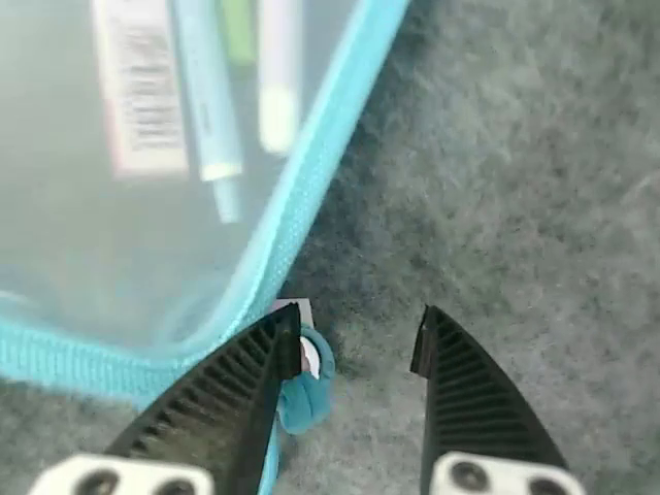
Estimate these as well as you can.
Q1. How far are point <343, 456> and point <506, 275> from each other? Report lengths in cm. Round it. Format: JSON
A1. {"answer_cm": 8}

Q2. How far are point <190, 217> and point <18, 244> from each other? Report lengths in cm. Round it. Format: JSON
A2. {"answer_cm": 6}

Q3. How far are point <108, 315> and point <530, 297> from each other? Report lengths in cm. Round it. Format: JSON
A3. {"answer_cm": 14}

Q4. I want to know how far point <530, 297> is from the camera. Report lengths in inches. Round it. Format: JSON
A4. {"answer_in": 6}

